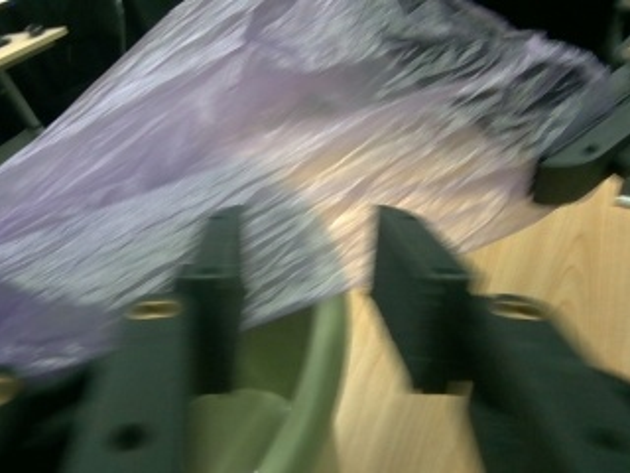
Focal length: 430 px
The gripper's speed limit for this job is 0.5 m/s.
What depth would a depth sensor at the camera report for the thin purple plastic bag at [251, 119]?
137mm
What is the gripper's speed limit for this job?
0.5 m/s
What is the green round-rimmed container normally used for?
It is normally used for holding things such as rubbish.
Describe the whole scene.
A thin, see-through purple plastic bag is spread across the upper part of the view, partly over a green container with a rounded rim. Dark gripper fingers reach in from the bottom, above a light wood-grain surface. The picture is blurry and the background at the top is dark.
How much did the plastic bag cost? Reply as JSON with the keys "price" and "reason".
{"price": null, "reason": "The photo can't show what the bag cost."}
